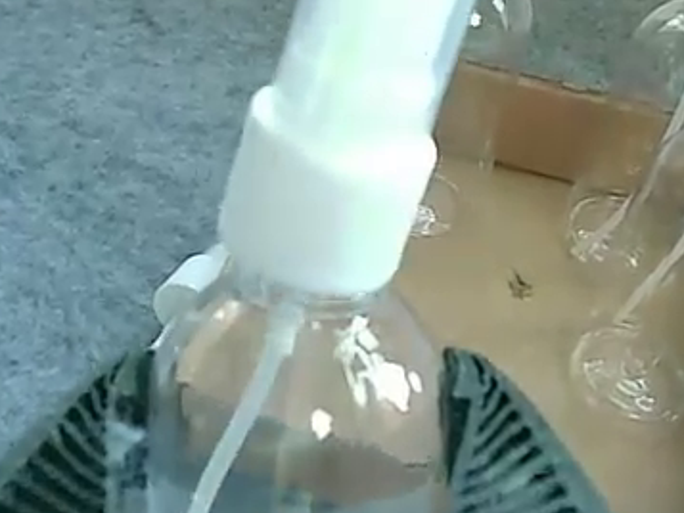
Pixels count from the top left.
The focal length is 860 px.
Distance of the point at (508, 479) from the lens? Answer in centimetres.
10.0

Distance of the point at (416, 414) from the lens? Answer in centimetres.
11.4

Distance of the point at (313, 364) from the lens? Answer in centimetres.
10.8

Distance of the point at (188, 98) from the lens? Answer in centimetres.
34.3

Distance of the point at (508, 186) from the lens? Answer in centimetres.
32.4

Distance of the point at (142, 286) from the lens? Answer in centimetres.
28.3

